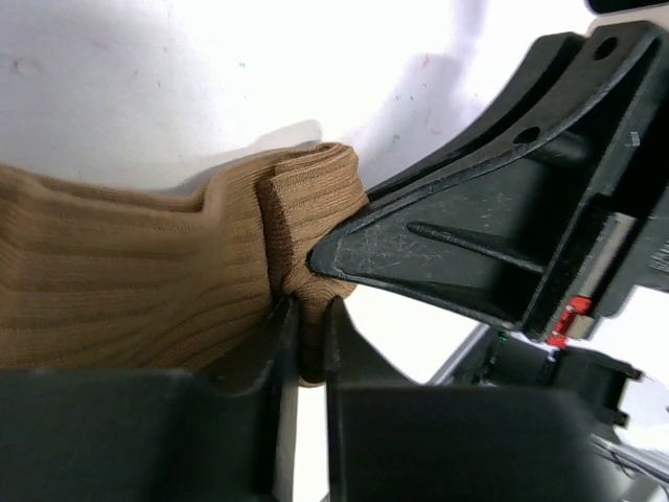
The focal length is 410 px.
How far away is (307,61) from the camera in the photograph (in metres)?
0.132

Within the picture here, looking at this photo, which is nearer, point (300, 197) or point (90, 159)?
point (90, 159)

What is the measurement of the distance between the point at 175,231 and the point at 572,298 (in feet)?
0.406

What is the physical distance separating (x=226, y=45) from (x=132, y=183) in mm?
44

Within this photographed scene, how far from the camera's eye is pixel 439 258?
143mm

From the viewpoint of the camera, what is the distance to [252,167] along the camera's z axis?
12.3cm

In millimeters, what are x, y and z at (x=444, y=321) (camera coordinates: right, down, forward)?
(94, 57, 344)

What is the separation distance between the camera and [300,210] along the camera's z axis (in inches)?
5.06

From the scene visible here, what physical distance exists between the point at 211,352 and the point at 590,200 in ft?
0.423

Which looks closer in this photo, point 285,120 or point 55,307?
point 55,307

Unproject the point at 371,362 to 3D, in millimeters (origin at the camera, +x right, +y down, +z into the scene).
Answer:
(8, 23, 85)

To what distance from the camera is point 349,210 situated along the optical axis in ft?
0.447

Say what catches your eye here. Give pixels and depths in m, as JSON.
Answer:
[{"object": "sock", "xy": [125, 282], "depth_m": 0.093}]

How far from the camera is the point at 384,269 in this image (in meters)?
0.141

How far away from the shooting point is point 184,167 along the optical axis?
0.108 meters

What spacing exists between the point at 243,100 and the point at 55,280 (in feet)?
0.221

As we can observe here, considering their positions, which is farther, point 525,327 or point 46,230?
point 525,327

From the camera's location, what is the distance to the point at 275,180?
0.124 meters
